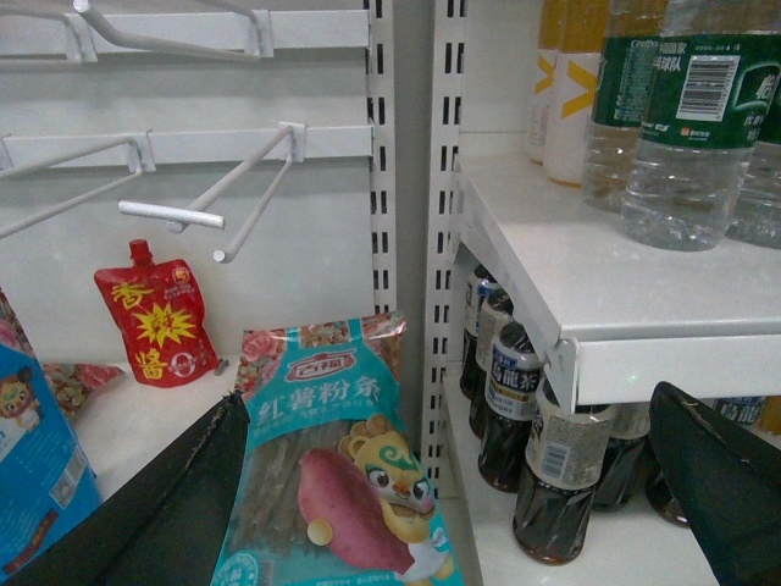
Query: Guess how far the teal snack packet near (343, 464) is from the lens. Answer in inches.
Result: Depth: 15.9 in.
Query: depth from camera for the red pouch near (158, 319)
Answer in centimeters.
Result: 53.5 cm, roughly.
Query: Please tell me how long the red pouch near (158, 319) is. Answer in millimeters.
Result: Best guess, 175 mm.
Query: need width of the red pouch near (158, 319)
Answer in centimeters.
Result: 9.6 cm wide.
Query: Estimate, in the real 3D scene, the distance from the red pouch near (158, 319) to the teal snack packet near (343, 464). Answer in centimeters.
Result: Approximately 28.1 cm.
